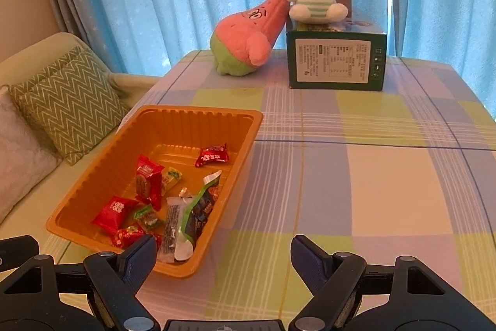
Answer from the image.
How far does the red packet near column 147, row 170 sit from the orange tray near column 171, row 135, in cm? Number only.
12.1
Guess the length of the red packet near column 147, row 170. Use cm. Number only.
6.0
Quick one: the orange tray near column 171, row 135 or the red packet near column 147, row 170, which is farther out from the camera?
orange tray
Straight-line distance, the small red candy near column 216, row 152 to the green-edged snack packet near column 197, row 213, in cm? Number only.
15.3
Report the depth value at the small red candy near column 216, row 152. Use cm. Number only.
44.8
